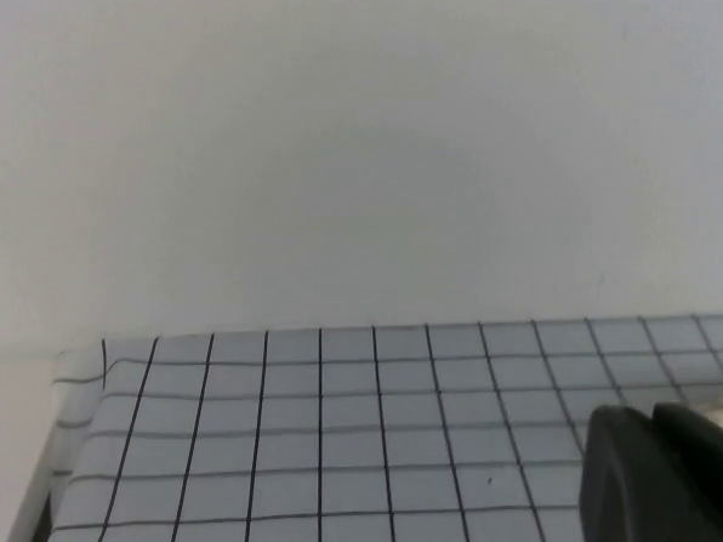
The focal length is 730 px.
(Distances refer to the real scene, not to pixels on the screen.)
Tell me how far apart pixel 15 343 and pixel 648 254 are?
0.59 metres

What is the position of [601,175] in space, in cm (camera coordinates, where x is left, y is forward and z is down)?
(-19.7, 60.9, -7.9)

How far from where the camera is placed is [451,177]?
1.988 ft

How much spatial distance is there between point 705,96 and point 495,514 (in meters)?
0.35

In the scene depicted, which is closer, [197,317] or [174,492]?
[174,492]

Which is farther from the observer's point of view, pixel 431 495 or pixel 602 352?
pixel 602 352

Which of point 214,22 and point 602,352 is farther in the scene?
point 602,352

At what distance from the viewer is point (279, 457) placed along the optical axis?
0.56 meters

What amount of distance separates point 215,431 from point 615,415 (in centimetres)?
51.7

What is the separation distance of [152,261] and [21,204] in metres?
0.11

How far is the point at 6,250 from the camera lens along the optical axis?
2.065 ft

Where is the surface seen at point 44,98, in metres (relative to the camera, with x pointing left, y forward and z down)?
(0.237, 0.551, -0.129)

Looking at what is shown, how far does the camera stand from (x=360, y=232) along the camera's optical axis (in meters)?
0.64

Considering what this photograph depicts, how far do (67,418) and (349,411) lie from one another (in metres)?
0.24

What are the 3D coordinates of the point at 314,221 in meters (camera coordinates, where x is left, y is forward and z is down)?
(0.040, 0.626, -0.043)

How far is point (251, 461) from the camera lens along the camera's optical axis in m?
0.56

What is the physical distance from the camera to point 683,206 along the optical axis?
632 mm

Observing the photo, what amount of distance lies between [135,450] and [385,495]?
0.20 meters

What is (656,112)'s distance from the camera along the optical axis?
575 millimetres

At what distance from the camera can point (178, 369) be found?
0.65m

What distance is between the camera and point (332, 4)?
519mm
